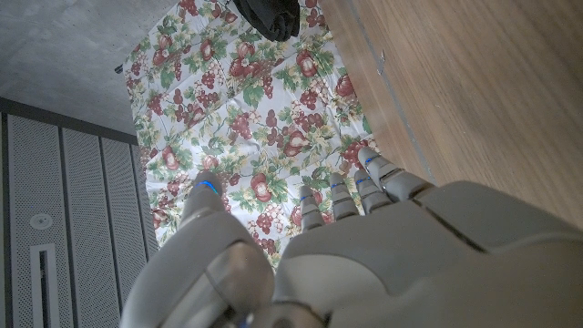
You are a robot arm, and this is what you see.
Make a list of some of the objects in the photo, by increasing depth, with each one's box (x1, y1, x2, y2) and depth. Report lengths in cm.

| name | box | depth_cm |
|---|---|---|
| black cloth | [234, 0, 300, 41] | 34.2 |
| floral fruit tablecloth | [124, 0, 375, 268] | 79.7 |
| perforated grey metal panel | [63, 129, 119, 327] | 105.7 |
| perforated grey metal panel | [102, 138, 146, 303] | 127.9 |
| perforated grey metal panel | [131, 146, 159, 259] | 140.9 |

